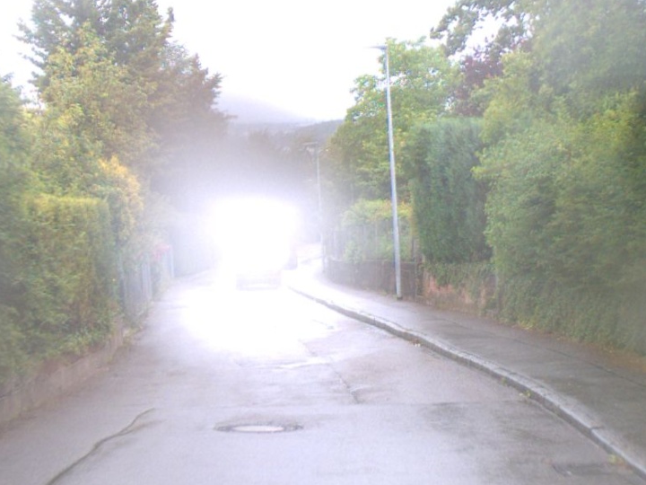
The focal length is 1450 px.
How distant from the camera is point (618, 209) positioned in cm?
1686

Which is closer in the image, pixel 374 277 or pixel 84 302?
pixel 84 302

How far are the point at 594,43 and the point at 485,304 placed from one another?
13.1 meters

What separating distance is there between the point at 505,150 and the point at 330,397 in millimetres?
8434

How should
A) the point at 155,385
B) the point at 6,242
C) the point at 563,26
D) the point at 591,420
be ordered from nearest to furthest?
1. the point at 591,420
2. the point at 6,242
3. the point at 563,26
4. the point at 155,385

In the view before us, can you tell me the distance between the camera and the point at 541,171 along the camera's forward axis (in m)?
19.7

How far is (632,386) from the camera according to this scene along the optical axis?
544 inches

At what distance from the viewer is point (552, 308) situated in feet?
69.3

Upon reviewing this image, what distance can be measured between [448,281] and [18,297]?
16.9 meters

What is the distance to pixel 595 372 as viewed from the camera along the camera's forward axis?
1569cm

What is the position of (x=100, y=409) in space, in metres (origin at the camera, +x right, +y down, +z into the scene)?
(-2.25, 1.62, 14.94)

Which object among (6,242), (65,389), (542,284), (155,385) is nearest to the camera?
(6,242)

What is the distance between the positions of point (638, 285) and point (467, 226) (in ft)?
34.3

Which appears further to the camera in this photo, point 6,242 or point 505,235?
point 505,235

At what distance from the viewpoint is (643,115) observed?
15.4 meters

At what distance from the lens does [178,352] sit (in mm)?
24268

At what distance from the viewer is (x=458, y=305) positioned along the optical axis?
1157 inches

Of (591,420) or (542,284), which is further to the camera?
(542,284)

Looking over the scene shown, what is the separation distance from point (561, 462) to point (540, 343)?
9.57 metres

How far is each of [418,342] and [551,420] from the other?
10.5m

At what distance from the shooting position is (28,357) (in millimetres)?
12929

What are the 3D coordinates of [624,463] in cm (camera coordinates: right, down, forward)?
(211, 148, 1006)

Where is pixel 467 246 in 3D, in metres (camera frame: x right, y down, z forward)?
(2.76, 0.08, 27.51)
